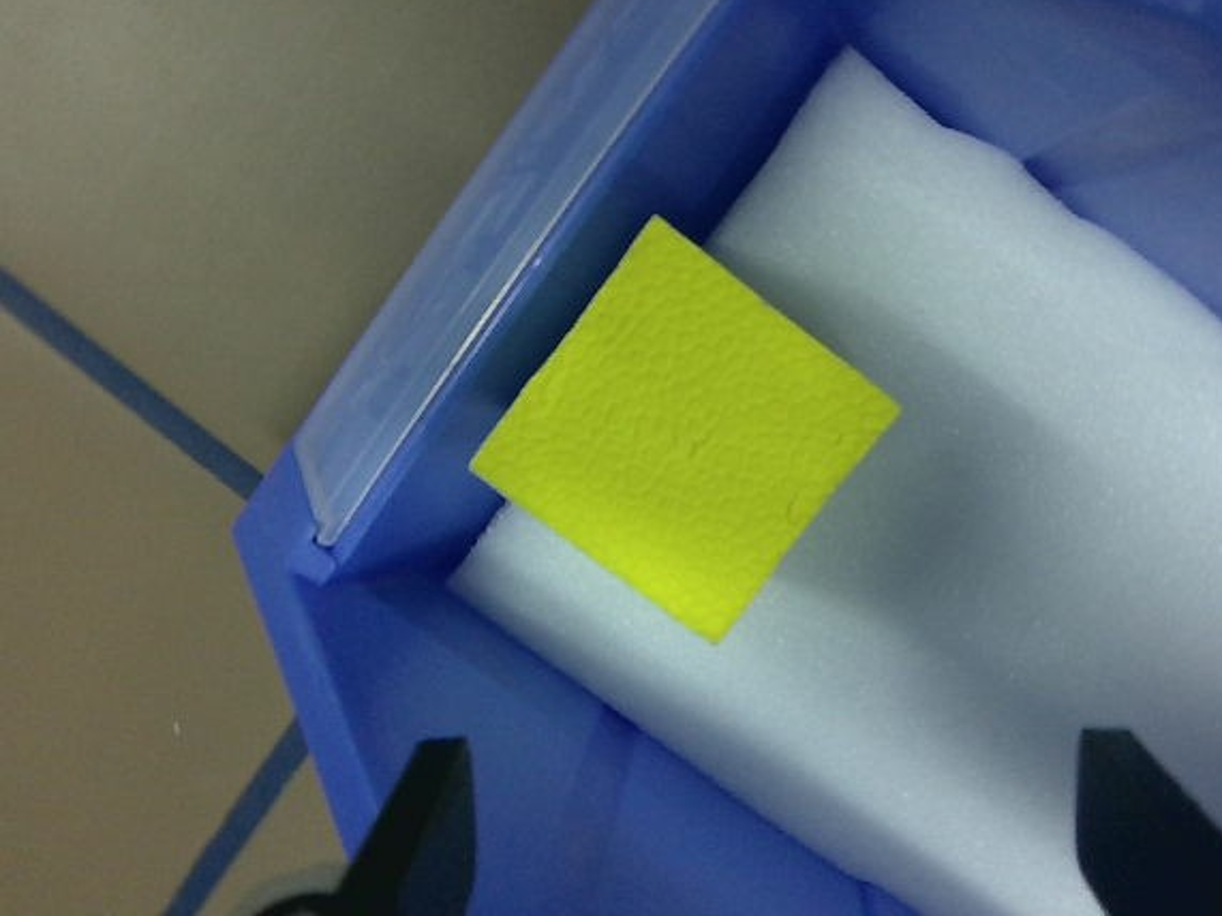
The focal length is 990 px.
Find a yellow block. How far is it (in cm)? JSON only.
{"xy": [679, 448], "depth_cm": 19.1}
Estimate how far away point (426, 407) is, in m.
0.215
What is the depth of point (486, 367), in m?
0.217
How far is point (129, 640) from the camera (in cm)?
29.9
